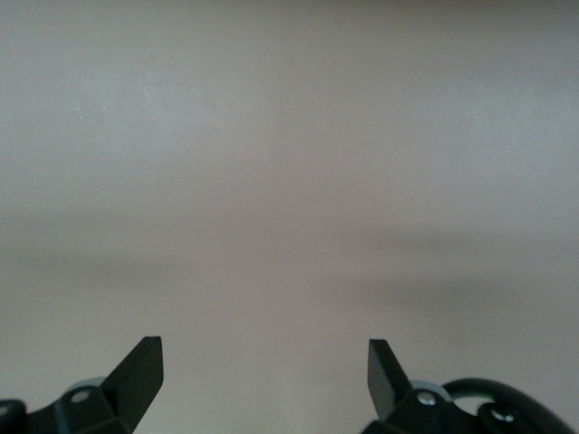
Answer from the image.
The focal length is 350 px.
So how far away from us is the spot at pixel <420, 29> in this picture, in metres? About 0.492 metres.
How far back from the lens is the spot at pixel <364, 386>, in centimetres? The camera is 59.2 centimetres from the spot at pixel <364, 386>.
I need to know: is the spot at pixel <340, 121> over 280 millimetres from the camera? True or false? true
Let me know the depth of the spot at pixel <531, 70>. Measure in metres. Around 0.498 metres.
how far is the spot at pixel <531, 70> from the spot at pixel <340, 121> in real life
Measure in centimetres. I get 28.2 centimetres.
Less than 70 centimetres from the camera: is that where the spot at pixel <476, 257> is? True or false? true
